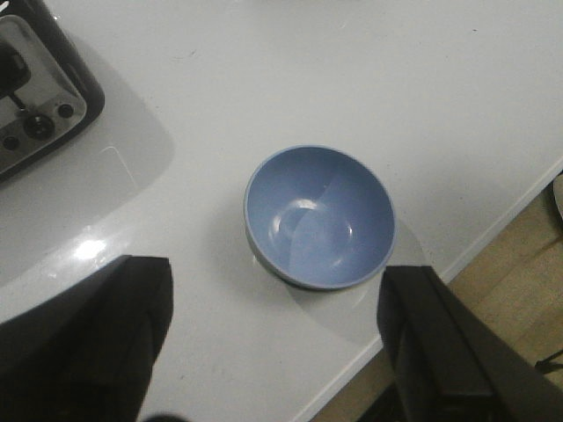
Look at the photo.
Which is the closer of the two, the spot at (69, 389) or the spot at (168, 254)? spot at (69, 389)
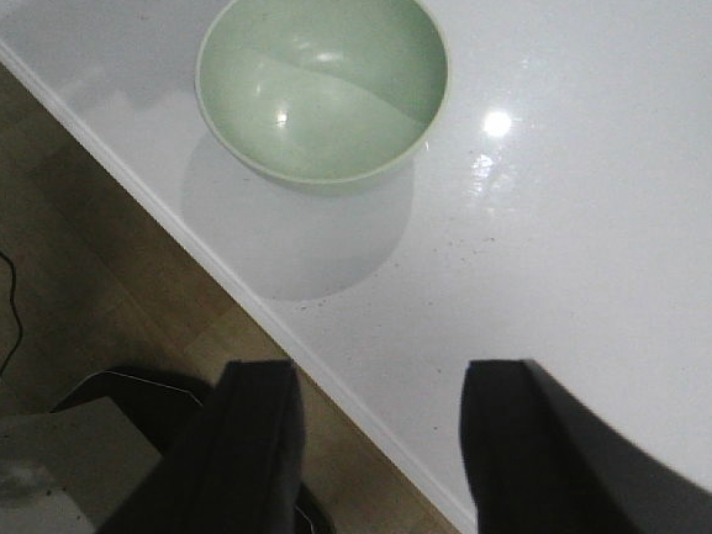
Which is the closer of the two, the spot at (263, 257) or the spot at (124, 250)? spot at (263, 257)
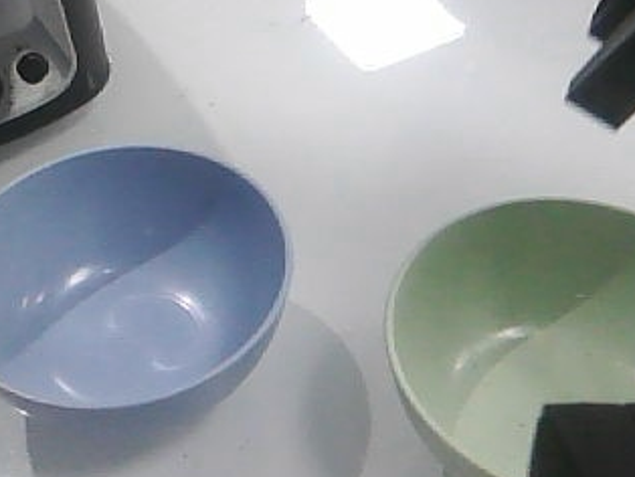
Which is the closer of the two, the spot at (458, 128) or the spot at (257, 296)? spot at (257, 296)
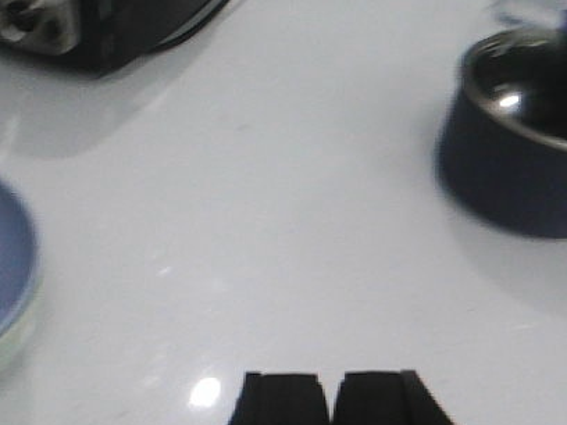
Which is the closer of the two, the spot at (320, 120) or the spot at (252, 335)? spot at (252, 335)
